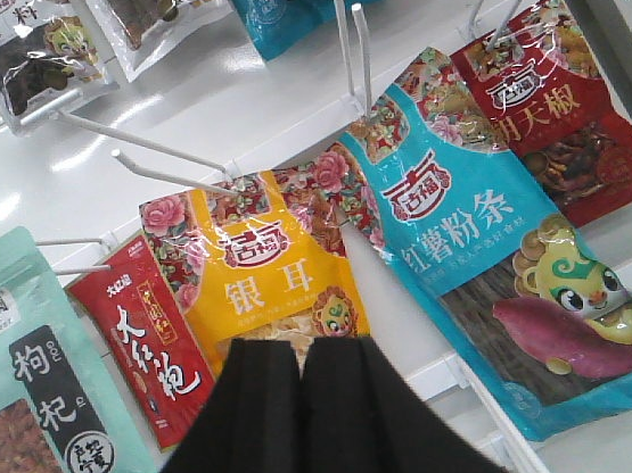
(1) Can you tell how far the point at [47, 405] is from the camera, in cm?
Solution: about 36.0 cm
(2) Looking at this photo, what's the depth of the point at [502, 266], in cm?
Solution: about 50.8 cm
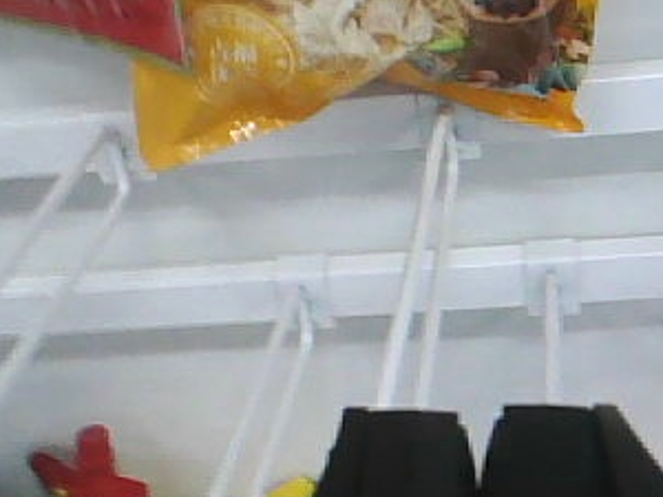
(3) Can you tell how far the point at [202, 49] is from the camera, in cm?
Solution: about 39.7 cm
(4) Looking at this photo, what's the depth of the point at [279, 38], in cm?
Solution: about 39.1 cm
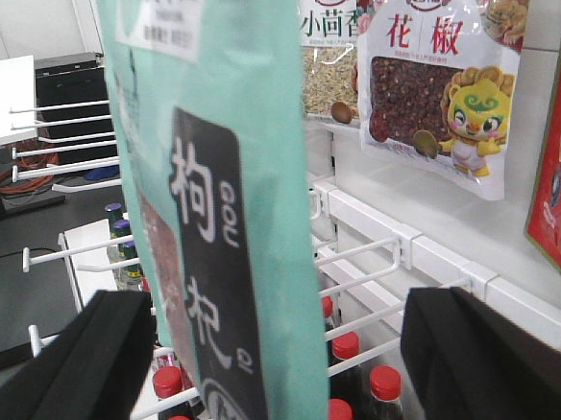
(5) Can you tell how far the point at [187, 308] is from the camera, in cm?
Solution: about 13.0 cm
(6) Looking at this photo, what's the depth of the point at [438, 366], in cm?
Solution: about 9.4 cm
